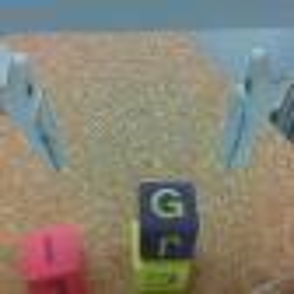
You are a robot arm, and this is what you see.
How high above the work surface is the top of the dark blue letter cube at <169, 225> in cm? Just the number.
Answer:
7.0
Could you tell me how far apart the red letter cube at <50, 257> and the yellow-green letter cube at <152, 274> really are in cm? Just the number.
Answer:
6.4
